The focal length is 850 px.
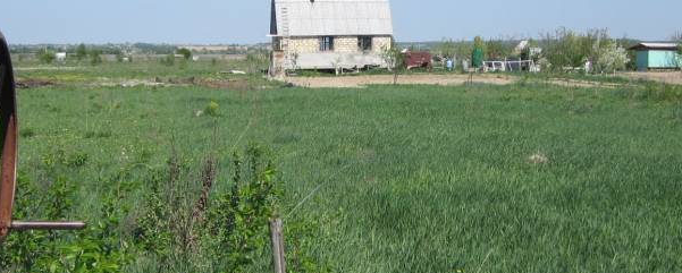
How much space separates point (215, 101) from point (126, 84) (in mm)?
15183

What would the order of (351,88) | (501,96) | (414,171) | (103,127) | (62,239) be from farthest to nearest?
(351,88)
(501,96)
(103,127)
(414,171)
(62,239)

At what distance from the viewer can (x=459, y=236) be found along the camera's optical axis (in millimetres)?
7846

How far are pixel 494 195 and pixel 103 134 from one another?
9.19m

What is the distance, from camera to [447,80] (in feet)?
152

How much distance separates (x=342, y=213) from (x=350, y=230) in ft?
1.50

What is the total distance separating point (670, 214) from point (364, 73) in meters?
49.3

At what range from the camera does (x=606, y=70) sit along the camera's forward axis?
5817 centimetres

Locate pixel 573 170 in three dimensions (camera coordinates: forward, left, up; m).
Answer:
(11.97, -3.26, -0.48)

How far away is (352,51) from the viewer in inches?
2334

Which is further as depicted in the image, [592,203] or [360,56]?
[360,56]

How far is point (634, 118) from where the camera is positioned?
833 inches

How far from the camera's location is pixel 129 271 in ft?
21.0

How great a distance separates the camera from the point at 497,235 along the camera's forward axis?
312 inches

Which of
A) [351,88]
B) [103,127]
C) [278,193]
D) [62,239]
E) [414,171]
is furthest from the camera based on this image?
[351,88]

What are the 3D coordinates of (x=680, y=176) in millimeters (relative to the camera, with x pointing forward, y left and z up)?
(11311, -4491, -524)

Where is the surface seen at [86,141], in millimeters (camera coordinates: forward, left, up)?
(15373, 4577, -80)

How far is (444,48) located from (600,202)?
225 ft

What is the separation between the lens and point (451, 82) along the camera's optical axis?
4467 cm

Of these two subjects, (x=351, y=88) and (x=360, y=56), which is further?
(x=360, y=56)

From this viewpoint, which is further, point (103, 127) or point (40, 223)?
point (103, 127)

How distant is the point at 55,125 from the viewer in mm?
18577

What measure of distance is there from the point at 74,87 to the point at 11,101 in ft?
110
